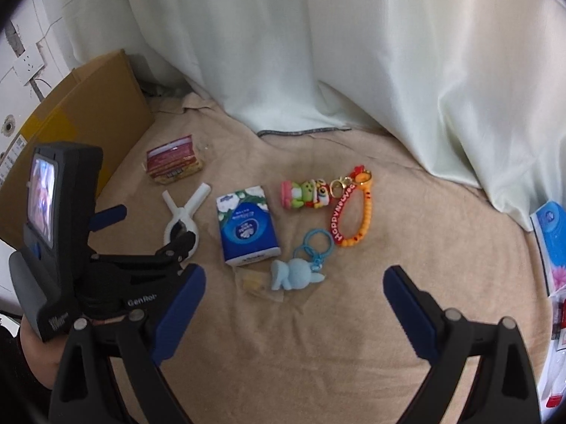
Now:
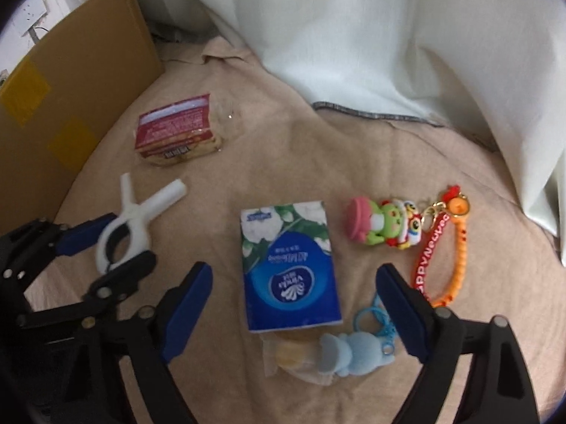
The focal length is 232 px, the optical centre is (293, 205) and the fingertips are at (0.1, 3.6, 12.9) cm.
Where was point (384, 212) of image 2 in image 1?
[301, 186]
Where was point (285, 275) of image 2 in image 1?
[242, 225]
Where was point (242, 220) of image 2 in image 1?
[217, 202]
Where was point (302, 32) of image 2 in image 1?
[247, 85]
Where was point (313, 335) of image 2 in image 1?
[267, 266]
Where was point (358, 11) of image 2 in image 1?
[281, 64]
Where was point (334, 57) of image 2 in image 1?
[271, 98]
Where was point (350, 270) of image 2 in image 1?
[286, 225]
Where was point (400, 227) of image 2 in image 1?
[311, 193]
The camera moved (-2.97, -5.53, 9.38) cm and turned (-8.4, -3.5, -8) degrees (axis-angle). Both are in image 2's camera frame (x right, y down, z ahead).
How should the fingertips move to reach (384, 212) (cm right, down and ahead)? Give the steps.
Same point in image 1: (301, 186)
Lens distortion: too large to triangulate
Depth ≈ 13.8 cm
Right of the camera ≈ 5.8 cm
Down from the camera ≈ 0.4 cm
Offset = (right, down, depth) − fingertips = (5.8, 0.4, 13.8) − (0.1, 3.6, 12.9) = (5.7, -3.2, 0.9) cm
Between the fingers? no
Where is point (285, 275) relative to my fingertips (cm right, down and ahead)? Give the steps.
Same point in image 1: (242, 225)
Lens distortion: small
Corrected for the turn = (242, 225) rotated by (8.4, 3.5, 8) degrees = (257, 185)
Shift in y = 185 − 275 = -90 px
Pixels from centre = 185 − 205 = -20 px
Depth = (focal length × move down − pixels from centre × move ahead) ÷ shift = (232 × (-5.53) − (-20) × 9.38) ÷ (-90) = (-1282.96 − (-187.6)) ÷ (-90) = -1095.36 ÷ (-90) = 12.2 cm
Right of the camera ≈ -0.4 cm
Down from the camera ≈ 3.8 cm
Offset = (right, down, depth) − fingertips = (-0.4, 3.8, 12.2) − (0.1, 3.6, 12.9) = (-0.5, 0.2, -0.7) cm
Between the fingers? yes
